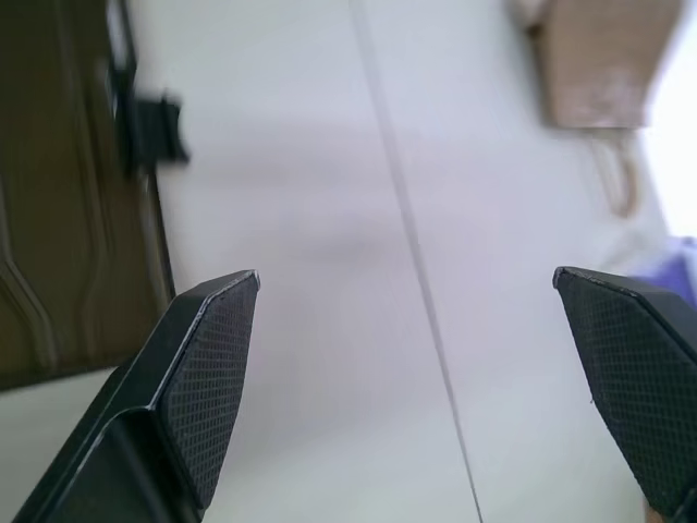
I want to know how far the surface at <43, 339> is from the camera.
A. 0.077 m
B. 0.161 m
B. 0.161 m

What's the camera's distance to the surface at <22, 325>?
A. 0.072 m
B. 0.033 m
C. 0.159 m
C. 0.159 m

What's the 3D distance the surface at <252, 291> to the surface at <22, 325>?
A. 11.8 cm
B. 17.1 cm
A. 11.8 cm

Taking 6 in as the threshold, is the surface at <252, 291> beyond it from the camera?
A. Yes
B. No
B. No

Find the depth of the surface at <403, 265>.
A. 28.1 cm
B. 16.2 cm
A. 28.1 cm

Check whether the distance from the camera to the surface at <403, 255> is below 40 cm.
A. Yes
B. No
A. Yes

